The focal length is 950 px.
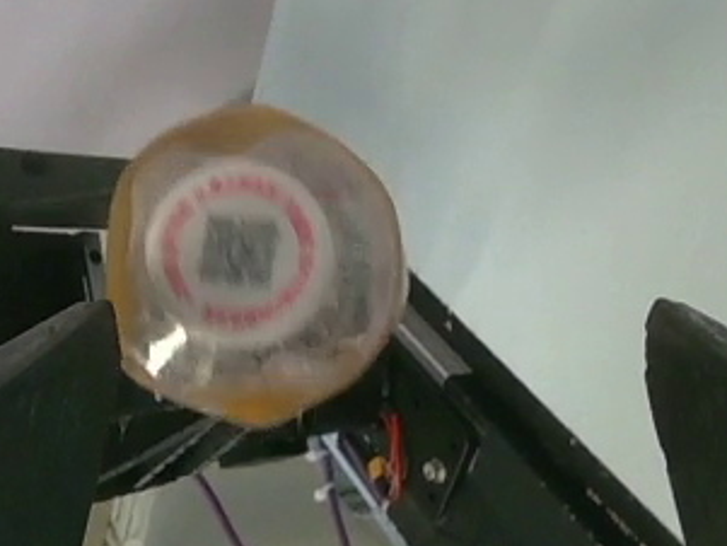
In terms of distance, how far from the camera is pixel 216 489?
0.861 metres

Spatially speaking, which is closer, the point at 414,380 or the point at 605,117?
the point at 605,117

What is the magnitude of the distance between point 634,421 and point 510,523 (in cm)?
10.9

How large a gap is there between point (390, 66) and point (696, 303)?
0.890ft

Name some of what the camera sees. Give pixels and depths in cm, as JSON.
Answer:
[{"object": "cap", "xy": [252, 259], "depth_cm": 18.7}]

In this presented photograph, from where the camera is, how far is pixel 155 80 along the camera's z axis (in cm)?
77.1

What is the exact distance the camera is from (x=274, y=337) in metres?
0.191

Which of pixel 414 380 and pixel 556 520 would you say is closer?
pixel 556 520

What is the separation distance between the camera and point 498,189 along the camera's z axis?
0.530 metres

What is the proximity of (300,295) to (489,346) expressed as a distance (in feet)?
1.209

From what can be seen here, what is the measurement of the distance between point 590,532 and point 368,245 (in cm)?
33.9

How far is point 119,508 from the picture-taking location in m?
1.068

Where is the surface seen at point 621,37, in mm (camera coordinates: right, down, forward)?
(126, -115, 451)

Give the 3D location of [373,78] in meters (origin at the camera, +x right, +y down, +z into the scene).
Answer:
(0.007, -0.130, 0.626)

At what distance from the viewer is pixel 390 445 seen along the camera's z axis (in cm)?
61.3

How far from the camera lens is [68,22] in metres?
0.711

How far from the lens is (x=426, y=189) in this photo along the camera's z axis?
58.5 centimetres

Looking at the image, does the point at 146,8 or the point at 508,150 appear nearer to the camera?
the point at 508,150
